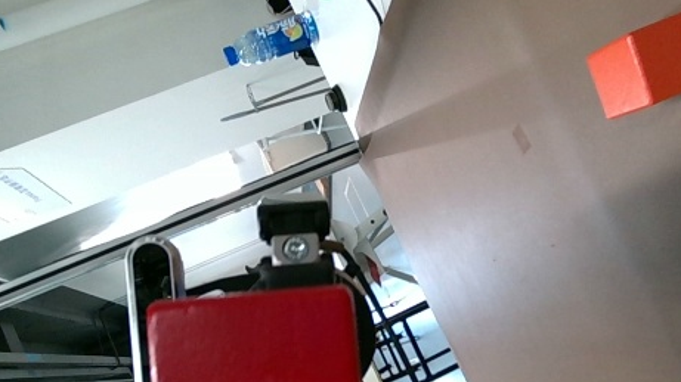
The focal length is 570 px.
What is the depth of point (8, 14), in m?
2.315
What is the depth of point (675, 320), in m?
0.511
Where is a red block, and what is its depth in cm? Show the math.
Position in the image: (655, 64)
Edges: (634, 31), (661, 99)
Size in the image = sqrt((661 - 634)^2 + (99 - 31)^2) = 73 px
True size: about 4.7 cm
Depth = focal length * true size / size in the image = 570 * 4.7 / 73 = 36.7 cm
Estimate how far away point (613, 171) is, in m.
0.509
